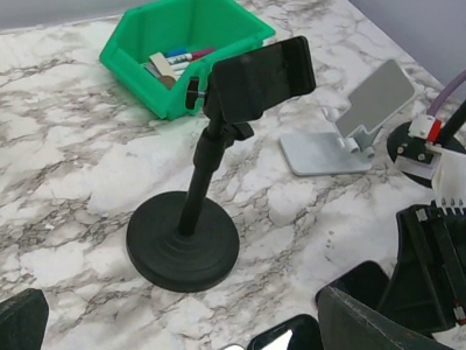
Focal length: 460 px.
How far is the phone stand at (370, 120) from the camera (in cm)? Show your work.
Physical size ≈ 15.3 cm
Endpoints: (295, 173), (415, 89)
Size in the image = √((415 - 295)² + (173 - 89)²) = 146 px
Depth = focal length · physical size / size in the image = 460 · 15.3 / 146 = 48.2 cm
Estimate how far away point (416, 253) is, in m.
0.360
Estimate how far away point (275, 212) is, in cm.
50.6
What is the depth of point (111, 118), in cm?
53.8
